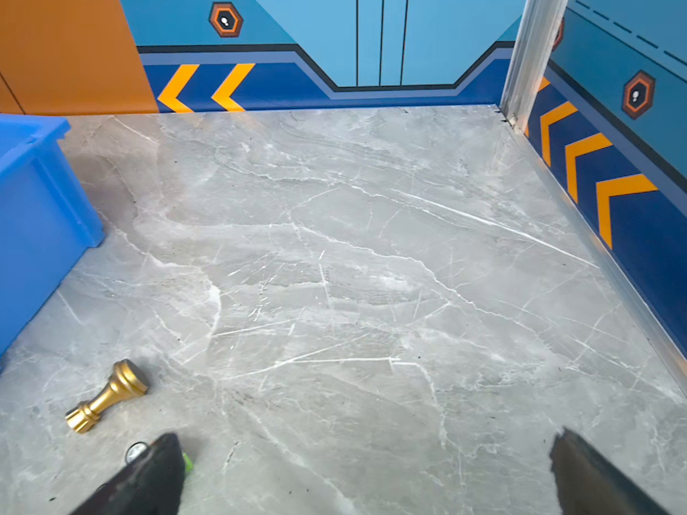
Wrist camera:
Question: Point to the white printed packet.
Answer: This photo doesn't show any white printed packet.

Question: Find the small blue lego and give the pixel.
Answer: I'd need a view that shows the small blue lego, and this one doesn't.

Question: Estimate the camera's range to the spot at (603, 113).
Answer: 42.5 centimetres

Question: Locate the brass fitting with one point.
Answer: (107, 393)

Question: The spot at (218, 76) — depth?
Answer: 57.6 centimetres

